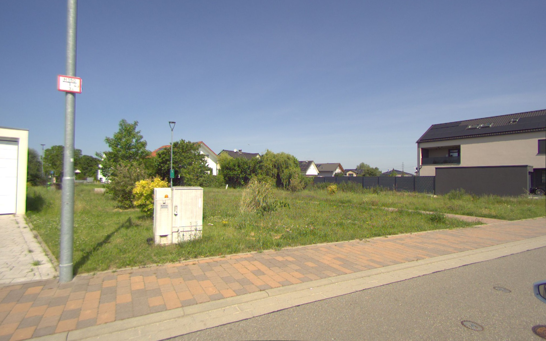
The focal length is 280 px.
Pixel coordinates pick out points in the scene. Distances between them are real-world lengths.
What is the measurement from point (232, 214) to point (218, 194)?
1024 cm

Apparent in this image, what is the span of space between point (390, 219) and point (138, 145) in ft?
43.3

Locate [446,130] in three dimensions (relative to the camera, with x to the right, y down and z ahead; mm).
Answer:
(21965, -5213, 35943)

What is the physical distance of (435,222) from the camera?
8651 mm

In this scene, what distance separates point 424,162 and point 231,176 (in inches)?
1040

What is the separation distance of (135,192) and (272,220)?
13.0 ft

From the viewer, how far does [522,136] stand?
96.1 ft

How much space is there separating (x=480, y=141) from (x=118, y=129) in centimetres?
3637

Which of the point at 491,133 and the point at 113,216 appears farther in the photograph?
the point at 491,133

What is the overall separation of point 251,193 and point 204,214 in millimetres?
2617

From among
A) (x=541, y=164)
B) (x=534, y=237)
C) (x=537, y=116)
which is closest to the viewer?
(x=534, y=237)

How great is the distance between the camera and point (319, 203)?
14083 millimetres

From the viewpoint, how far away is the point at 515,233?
24.4 ft

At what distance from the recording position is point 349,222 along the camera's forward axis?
834 centimetres

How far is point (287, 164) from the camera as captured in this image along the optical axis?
47.4 m

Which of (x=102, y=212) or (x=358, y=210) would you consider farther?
(x=358, y=210)

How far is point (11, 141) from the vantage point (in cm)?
844

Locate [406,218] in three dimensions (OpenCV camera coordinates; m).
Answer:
(4.25, 1.43, 9.04)

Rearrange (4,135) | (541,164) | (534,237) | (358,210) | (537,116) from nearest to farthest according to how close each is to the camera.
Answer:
1. (534,237)
2. (4,135)
3. (358,210)
4. (541,164)
5. (537,116)

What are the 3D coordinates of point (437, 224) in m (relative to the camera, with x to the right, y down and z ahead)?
(4.83, 1.48, 8.32)

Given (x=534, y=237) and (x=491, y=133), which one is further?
(x=491, y=133)

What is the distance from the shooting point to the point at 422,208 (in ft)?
35.9

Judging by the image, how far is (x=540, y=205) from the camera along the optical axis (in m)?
14.3
